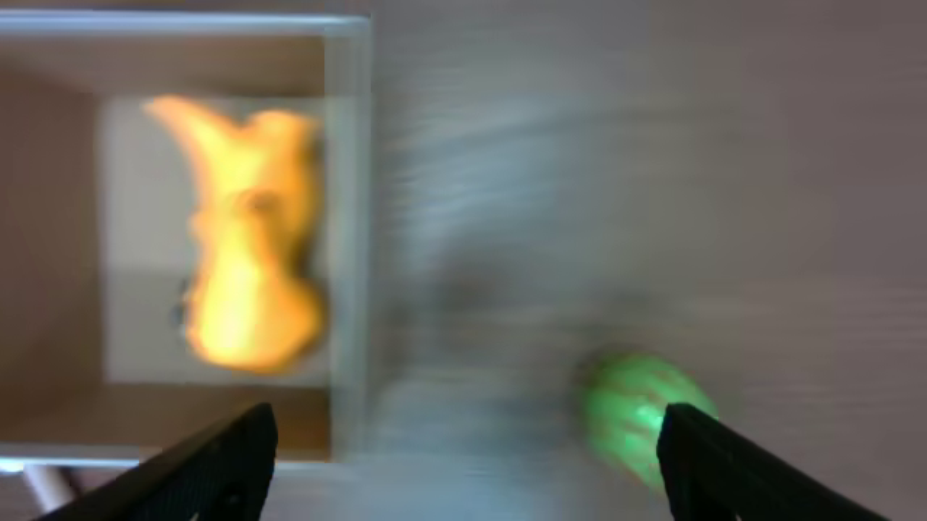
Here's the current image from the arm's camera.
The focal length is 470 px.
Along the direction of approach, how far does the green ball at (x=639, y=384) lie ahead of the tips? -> 5.0 in.
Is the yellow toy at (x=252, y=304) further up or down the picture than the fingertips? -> Up.
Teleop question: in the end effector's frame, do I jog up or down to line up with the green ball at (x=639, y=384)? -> Down.
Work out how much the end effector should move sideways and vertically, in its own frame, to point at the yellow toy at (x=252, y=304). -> Left 4.2 in and down 2.0 in.
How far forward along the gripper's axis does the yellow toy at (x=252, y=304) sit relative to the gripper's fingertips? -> 5.4 in.
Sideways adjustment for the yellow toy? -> Left 4.2 in.
